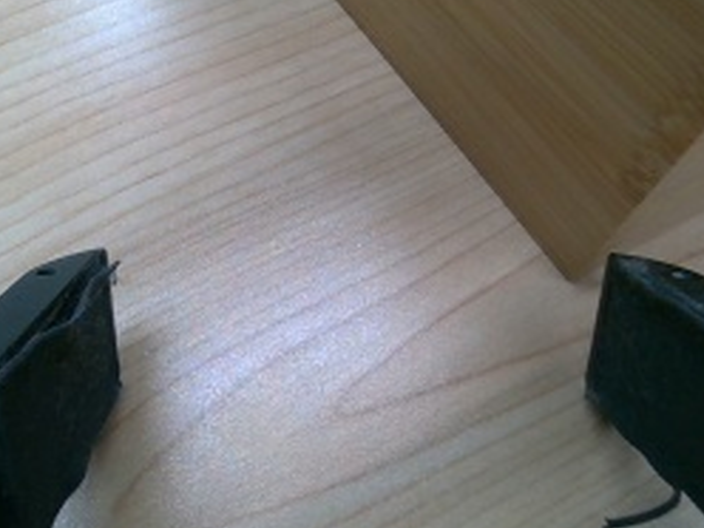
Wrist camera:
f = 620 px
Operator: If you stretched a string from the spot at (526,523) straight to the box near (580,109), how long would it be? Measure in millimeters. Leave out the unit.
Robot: 63
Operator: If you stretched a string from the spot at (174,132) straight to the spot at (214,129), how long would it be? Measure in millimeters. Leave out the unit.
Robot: 8
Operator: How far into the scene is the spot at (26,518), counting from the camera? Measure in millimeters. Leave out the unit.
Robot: 63
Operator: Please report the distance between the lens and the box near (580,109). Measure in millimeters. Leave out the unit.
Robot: 94
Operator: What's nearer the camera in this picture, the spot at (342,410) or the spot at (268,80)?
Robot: spot at (342,410)
